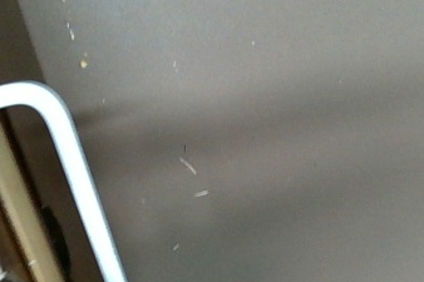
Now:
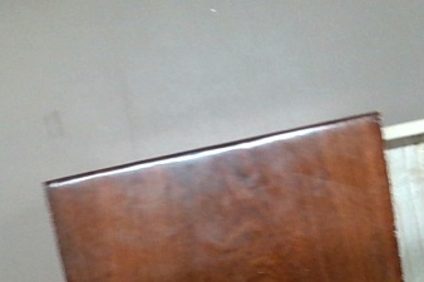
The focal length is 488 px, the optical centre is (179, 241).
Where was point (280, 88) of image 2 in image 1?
out of view
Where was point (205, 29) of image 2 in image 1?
out of view
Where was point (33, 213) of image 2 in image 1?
out of view
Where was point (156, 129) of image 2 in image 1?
out of view
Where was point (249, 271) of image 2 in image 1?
out of view
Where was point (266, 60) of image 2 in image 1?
out of view
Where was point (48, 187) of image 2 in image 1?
out of view
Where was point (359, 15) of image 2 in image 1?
out of view
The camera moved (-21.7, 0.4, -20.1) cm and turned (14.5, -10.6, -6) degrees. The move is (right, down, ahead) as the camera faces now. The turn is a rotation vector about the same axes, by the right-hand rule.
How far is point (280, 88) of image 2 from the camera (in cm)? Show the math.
In image 1: out of view, so can't triangulate
Depth ≈ 54.5 cm
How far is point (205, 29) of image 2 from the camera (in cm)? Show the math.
In image 1: out of view, so can't triangulate
Depth ≈ 54.6 cm
